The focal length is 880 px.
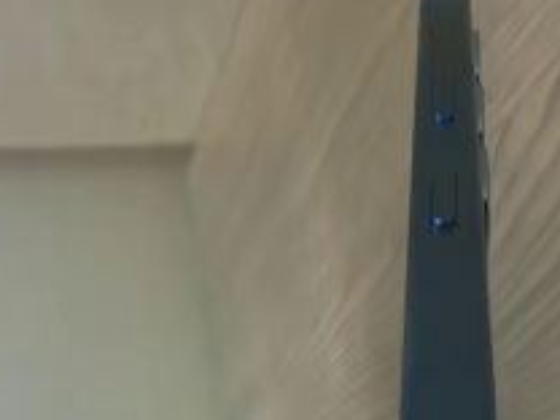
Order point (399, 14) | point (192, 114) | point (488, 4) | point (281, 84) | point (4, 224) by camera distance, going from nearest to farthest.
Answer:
point (488, 4) → point (399, 14) → point (281, 84) → point (192, 114) → point (4, 224)

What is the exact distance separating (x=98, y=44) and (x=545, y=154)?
489 mm

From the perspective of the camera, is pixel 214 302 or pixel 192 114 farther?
pixel 214 302

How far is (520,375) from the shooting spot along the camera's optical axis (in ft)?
1.143

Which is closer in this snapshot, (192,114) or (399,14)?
(399,14)

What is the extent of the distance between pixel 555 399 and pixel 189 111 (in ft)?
1.930

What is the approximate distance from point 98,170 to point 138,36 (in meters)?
0.268

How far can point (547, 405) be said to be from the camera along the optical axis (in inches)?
12.96

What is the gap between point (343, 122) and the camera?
20.44 inches

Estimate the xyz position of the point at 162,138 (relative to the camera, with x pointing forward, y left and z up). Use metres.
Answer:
(0.900, 0.107, 0.066)

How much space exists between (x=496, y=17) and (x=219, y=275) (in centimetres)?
57.0

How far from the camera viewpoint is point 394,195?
1.501 ft

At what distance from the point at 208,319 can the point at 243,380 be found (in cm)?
11.9

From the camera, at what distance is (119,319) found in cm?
91.2

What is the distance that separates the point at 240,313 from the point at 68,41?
0.263 m

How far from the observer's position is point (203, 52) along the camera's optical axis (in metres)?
0.762

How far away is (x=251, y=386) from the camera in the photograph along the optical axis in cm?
80.6

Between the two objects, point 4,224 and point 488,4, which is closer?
point 488,4

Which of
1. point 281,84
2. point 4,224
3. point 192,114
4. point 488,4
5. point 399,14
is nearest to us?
point 488,4

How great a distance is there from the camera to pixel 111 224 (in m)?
0.949

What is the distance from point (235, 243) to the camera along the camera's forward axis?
0.805 m

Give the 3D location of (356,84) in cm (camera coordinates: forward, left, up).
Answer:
(49.6, -4.4, 6.9)

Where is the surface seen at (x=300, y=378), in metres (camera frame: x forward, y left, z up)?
(0.653, -0.016, -0.125)
